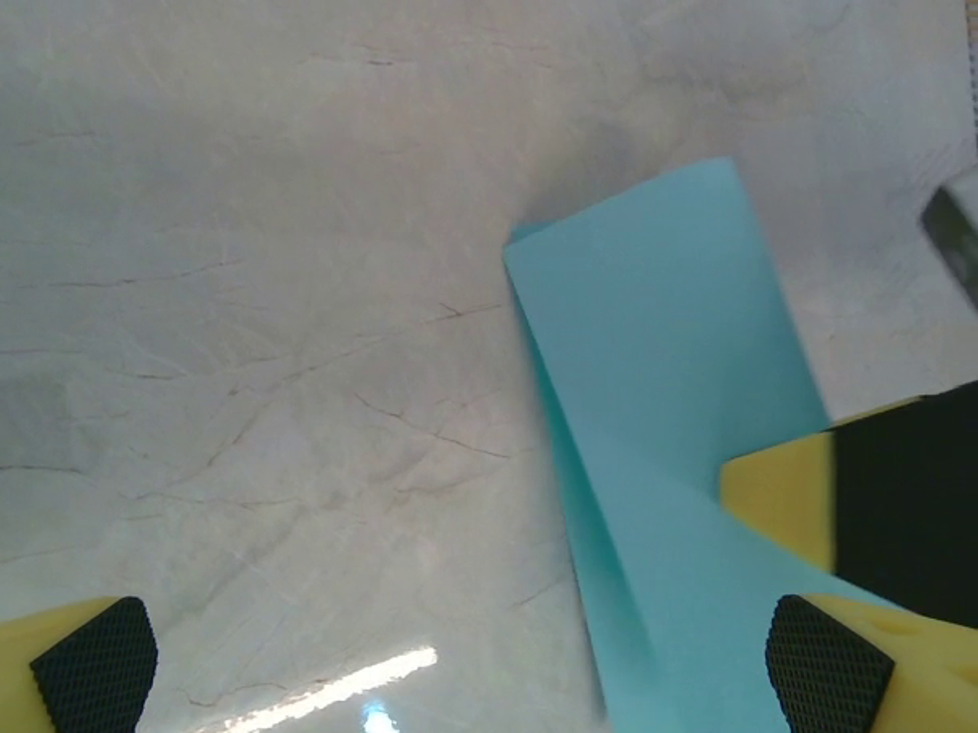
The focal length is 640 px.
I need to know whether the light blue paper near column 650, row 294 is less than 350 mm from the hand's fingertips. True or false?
true
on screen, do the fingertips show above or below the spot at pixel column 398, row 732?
above
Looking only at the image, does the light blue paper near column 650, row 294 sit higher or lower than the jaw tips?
higher
